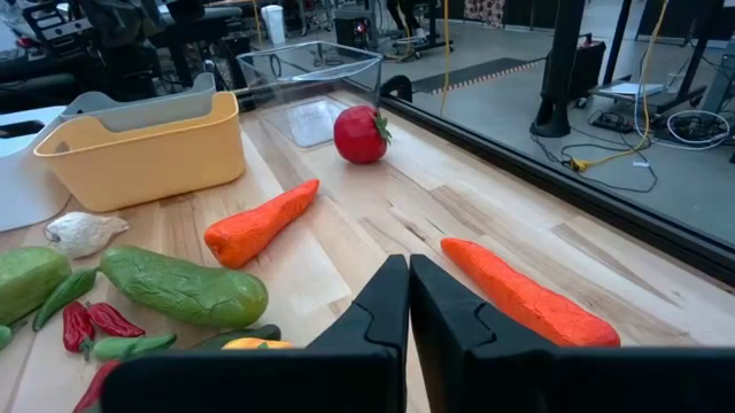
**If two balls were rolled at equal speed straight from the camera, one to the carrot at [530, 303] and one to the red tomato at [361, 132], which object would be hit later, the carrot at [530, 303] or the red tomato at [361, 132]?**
the red tomato

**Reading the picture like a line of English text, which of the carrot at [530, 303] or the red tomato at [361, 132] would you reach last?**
the carrot

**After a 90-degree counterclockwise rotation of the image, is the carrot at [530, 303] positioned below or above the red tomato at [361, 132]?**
above

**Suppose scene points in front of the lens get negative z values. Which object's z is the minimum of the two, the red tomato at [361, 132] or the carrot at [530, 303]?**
the red tomato

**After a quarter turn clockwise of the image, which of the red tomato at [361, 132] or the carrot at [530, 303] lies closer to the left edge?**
the carrot

